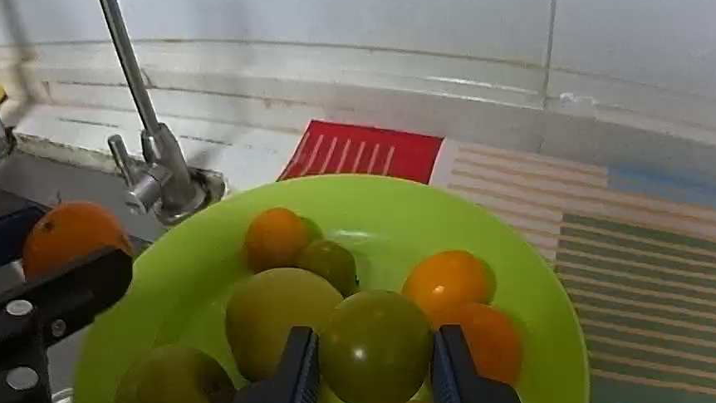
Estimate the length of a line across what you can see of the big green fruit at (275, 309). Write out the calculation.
True span ≈ 4.4 cm
Opposite edges: (230, 351), (314, 274)
Span in the image = sqrt((314 - 230)^2 + (351 - 274)^2) = 114 px
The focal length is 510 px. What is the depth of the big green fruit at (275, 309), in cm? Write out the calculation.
Depth = focal length * true span / span in the image = 510 * 4.4 / 114 = 19.7 cm
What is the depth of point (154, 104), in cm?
39.0
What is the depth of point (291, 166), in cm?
30.6
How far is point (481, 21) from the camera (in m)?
0.273
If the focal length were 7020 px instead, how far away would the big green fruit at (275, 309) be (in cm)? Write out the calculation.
Depth = focal length * true span / span in the image = 7020 * 4.4 / 114 = 270.9 cm
